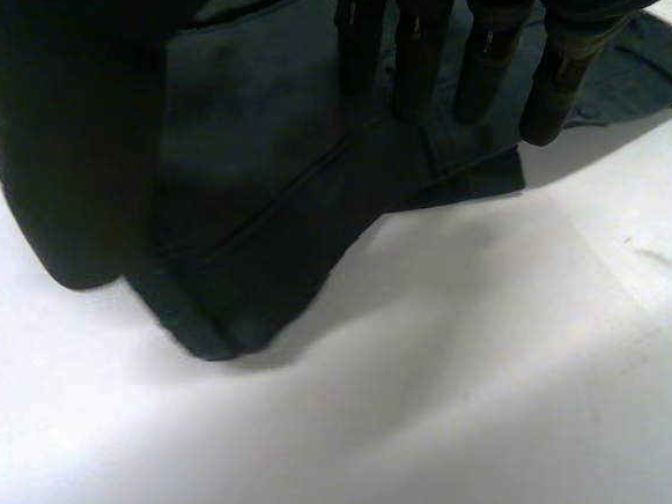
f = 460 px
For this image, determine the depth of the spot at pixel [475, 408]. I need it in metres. ~0.197 m
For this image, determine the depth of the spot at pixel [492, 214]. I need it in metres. ~0.238 m
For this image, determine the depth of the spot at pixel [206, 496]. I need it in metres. ~0.187 m
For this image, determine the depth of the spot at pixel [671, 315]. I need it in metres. ~0.213 m
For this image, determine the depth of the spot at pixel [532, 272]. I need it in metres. ~0.222 m
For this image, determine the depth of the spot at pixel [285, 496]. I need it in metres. ~0.187 m
